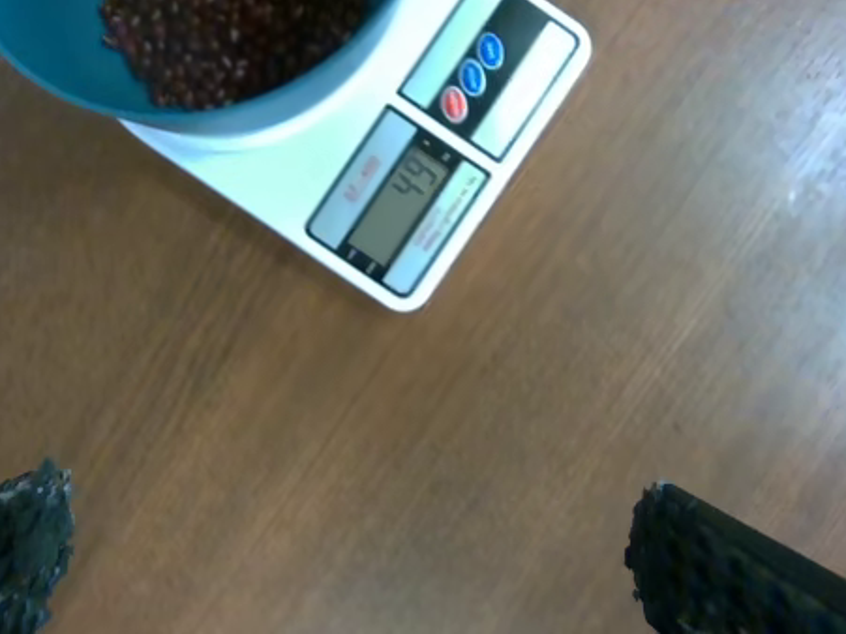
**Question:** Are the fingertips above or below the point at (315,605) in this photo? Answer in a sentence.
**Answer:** In the photo, the fingertips are above the point at (315,605).

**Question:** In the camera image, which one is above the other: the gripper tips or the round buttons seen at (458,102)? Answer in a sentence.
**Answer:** In the camera image, the round buttons seen at (458,102) is above the gripper tips.

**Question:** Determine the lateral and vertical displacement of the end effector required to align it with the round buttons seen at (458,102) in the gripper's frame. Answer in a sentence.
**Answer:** The in-plane displacement from the gripper axis to the round buttons seen at (458,102) amounts to 1.7 in right and 1.2 in up.

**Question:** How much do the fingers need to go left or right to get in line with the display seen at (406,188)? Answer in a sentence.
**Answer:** Centering the tool tip on the display seen at (406,188) calls for a sideways translation of 0.8 in right.

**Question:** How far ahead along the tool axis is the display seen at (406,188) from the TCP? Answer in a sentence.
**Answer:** Along the gripper's pointing direction, the display seen at (406,188) lies ahead of the fingertips by 7.6 in.

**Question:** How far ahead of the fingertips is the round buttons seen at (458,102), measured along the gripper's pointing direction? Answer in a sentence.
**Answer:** The gripper's remaining advance to be level with the round buttons seen at (458,102) is 8.3 in.

